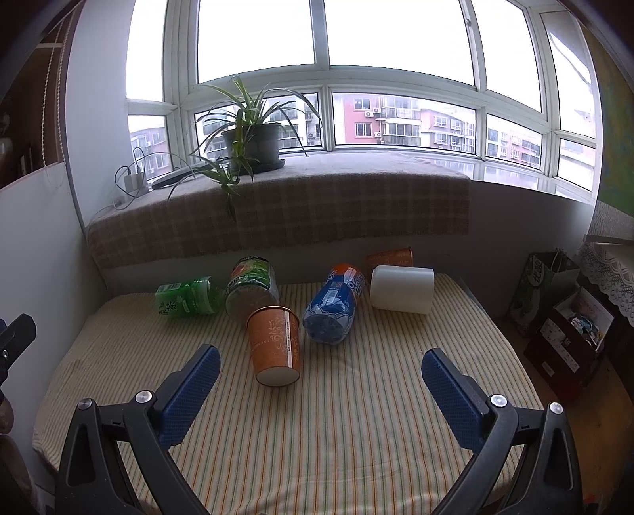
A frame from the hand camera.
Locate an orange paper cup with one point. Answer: x=275, y=344
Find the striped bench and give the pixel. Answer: x=356, y=427
